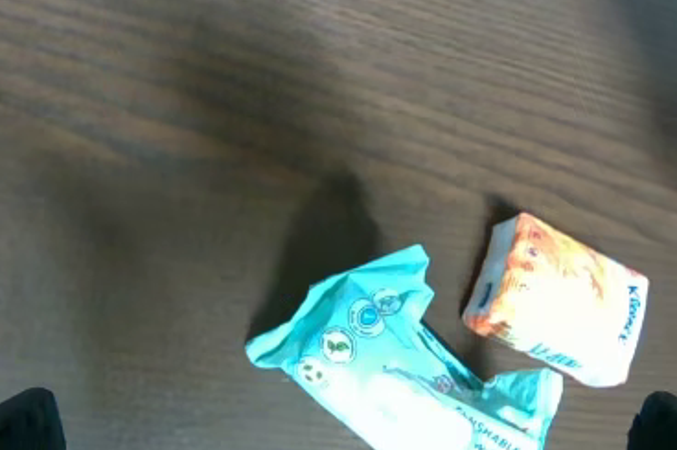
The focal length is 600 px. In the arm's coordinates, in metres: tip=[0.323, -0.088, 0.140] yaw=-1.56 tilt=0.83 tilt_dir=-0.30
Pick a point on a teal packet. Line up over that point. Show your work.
Teal packet: pixel (455, 427)
Spot straight below the gripper: (213, 417)
Gap right in the image ≈ 0.079 m
Gap up in the image ≈ -0.002 m
Image right, in the arm's axes = (cos(yaw), sin(yaw)) = (cos(-1.56), sin(-1.56)) = (0.011, -1.000)
Image up, in the arm's axes = (-sin(yaw), cos(yaw)) = (1.000, 0.011)
Move = gap right * image right + gap up * image up = 0.079 * (0.011, -1.000) + (-0.002) * (1.000, 0.011) = (-0.001, -0.079) m
Target = tip + move = (0.323, -0.088) + (-0.001, -0.079) = (0.322, -0.167) m
Length of the move = sqrt((-0.001)^2 + (-0.079)^2) = 0.079 m
Lined up to begin with (within 0.02 m)? 0.079 >= 0.02, so no
